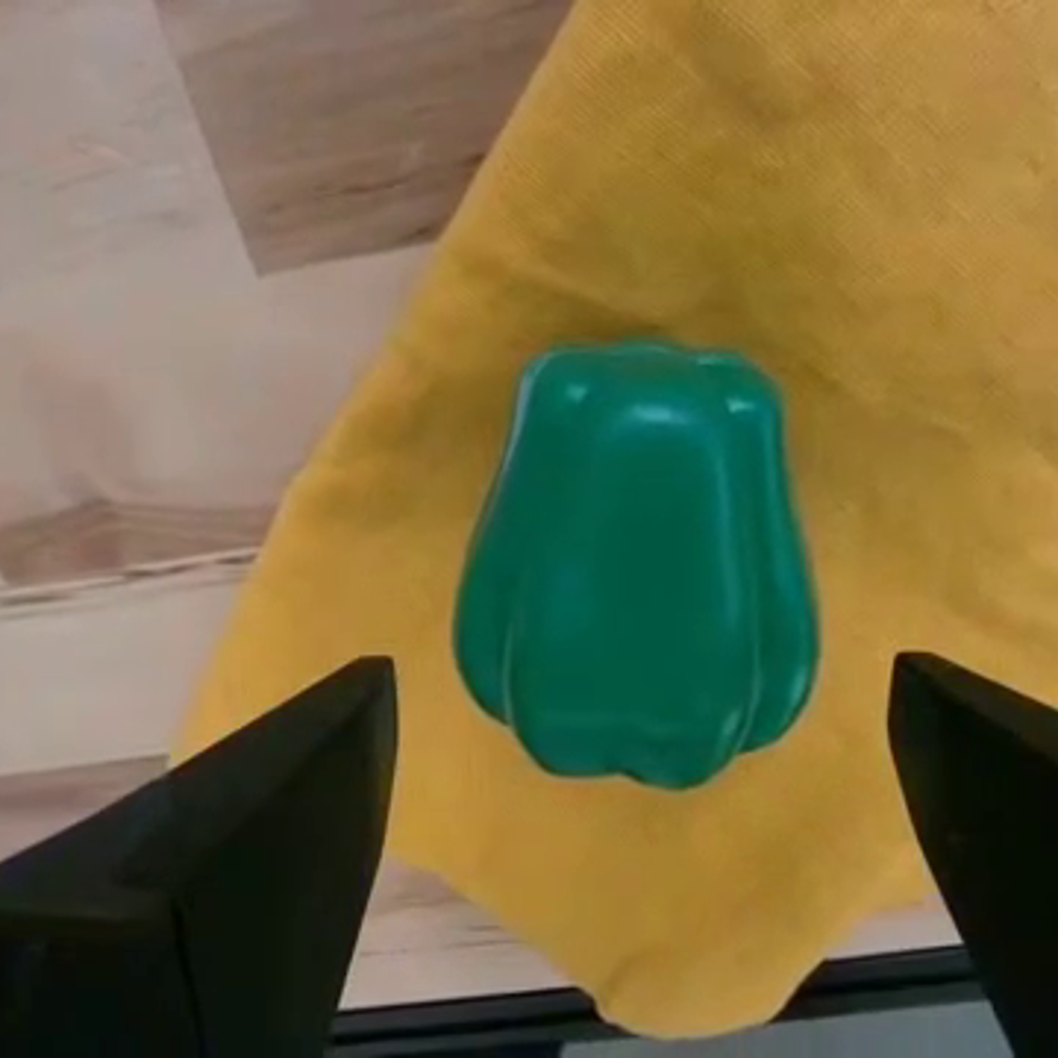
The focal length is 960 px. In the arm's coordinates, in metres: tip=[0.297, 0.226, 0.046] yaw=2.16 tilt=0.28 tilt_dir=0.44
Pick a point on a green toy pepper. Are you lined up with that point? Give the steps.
Green toy pepper: at (642, 565)
Spot straight below the gripper: (654, 688)
Gap right in the picture: about -0.002 m
Gap up in the picture: about 0.012 m
Picture right, in the arm's axes = (cos(yaw), sin(yaw)) = (cos(2.16), sin(2.16)) = (-0.556, 0.831)
Picture up, in the arm's axes = (-sin(yaw), cos(yaw)) = (-0.831, -0.556)
Move = gap right * picture right + gap up * picture up = -0.002 * (-0.556, 0.831) + 0.012 * (-0.831, -0.556) = (-0.009, -0.008) m
Goal = tip + move = (0.297, 0.226) + (-0.009, -0.008) = (0.288, 0.218) m
Distance to move = sqrt((-0.009)^2 + (-0.008)^2) = 0.012 m
Lined up (within 0.02 m)? 0.012 < 0.02, so yes
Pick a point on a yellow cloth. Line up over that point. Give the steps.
Yellow cloth: at (1018, 268)
Spot straight below the gripper: (654, 688)
Gap right in the picture: about 0.046 m
Gap up in the picture: about 0.036 m
Picture right, in the arm's axes = (cos(yaw), sin(yaw)) = (cos(2.16), sin(2.16)) = (-0.556, 0.831)
Picture up, in the arm's axes = (-sin(yaw), cos(yaw)) = (-0.831, -0.556)
Move = gap right * picture right + gap up * picture up = 0.046 * (-0.556, 0.831) + 0.036 * (-0.831, -0.556) = (-0.055, 0.018) m
Goal = tip + move = (0.297, 0.226) + (-0.055, 0.018) = (0.242, 0.244) m
Distance to move = sqrt((-0.055)^2 + 0.018^2) = 0.058 m
Lined up before moving (within 0.02 m)? 0.058 >= 0.02, so no
